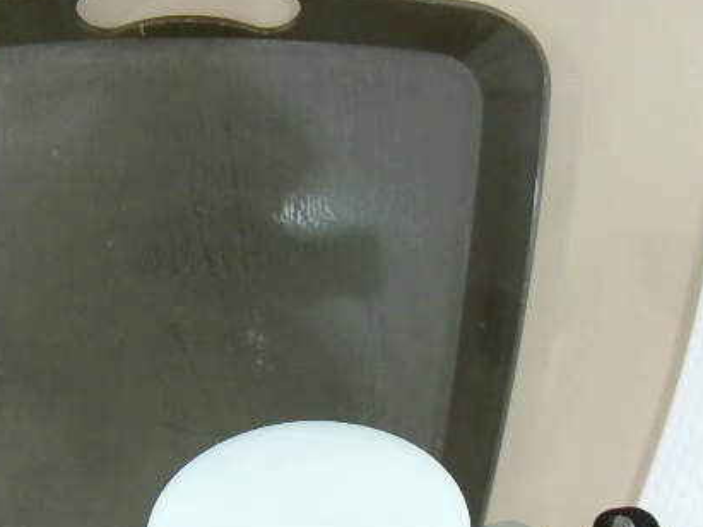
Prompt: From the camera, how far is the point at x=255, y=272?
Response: 0.261 m

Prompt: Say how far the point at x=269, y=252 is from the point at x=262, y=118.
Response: 0.056 m

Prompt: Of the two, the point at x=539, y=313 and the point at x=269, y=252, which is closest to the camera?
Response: the point at x=269, y=252

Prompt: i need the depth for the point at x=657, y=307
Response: 0.317 m

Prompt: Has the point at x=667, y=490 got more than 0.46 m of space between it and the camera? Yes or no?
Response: no

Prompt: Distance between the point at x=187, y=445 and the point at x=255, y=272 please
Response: 0.089 m

